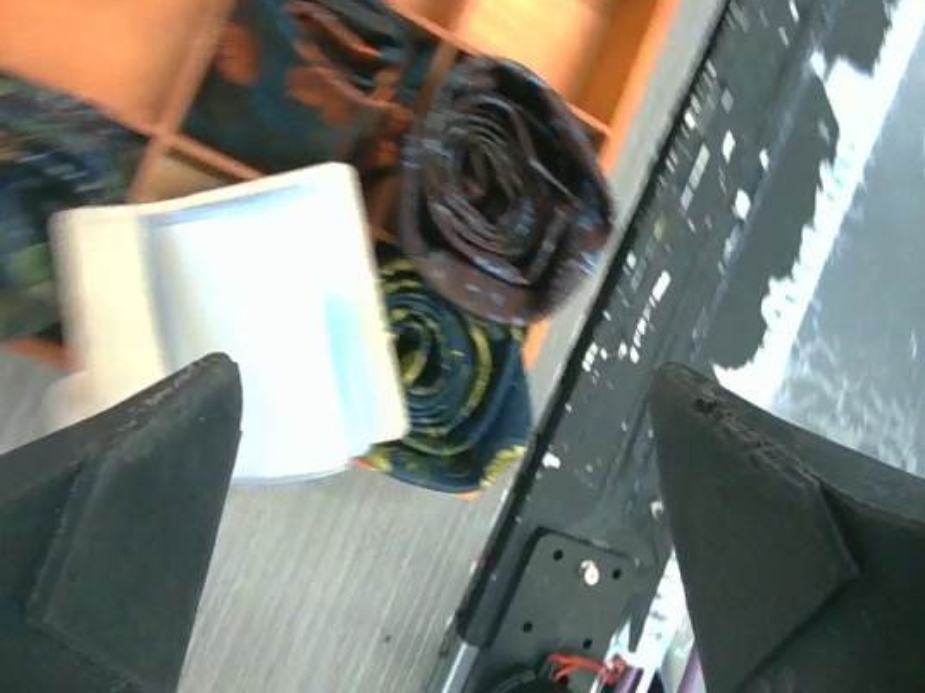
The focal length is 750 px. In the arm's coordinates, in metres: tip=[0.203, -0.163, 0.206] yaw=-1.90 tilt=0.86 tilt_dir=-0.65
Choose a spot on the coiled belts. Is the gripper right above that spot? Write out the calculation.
Coiled belts: at (500, 183)
Where the gripper would land: (329, 314)
Gap right in the image ≈ 0.083 m
Gap up in the image ≈ 0.051 m
Image right, in the arm's axes = (cos(yaw), sin(yaw)) = (cos(-1.90), sin(-1.90)) = (-0.323, -0.946)
Image up, in the arm's axes = (-sin(yaw), cos(yaw)) = (0.946, -0.323)
Move = gap right × image right + gap up × image up = 0.083 × (-0.323, -0.946) + 0.051 × (0.946, -0.323) = (0.021, -0.095) m
Goal = tip + move = (0.203, -0.163) + (0.021, -0.095) = (0.224, -0.258) m
Length of the move = √(0.021² + (-0.095)²) = 0.097 m
Lined up (within 0.02 m)? 0.097 ≥ 0.02, so no
